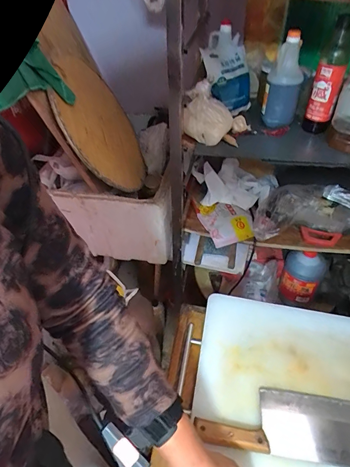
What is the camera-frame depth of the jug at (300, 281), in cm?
116.4
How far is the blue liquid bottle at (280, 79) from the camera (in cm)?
79.7
